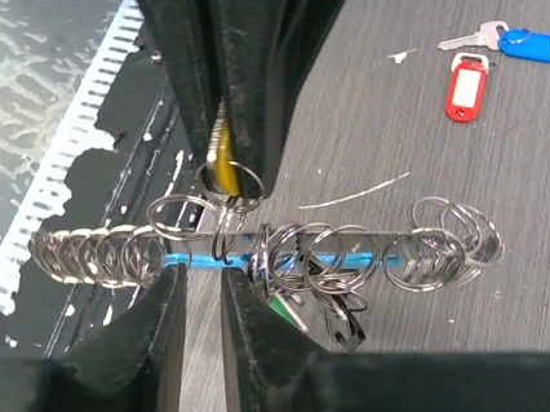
Looking at the picture, would you say the yellow tag at (224, 171) is left or right of the blue tag at (522, 43)?
left
In this image, would the red tag at (470, 74) be right or left of the yellow tag at (224, 171)?
right
Imagine the robot picked up the yellow tag at (224, 171) and placed it at the blue tag at (522, 43). Would it have moved the object closer to the camera or farther from the camera?
farther
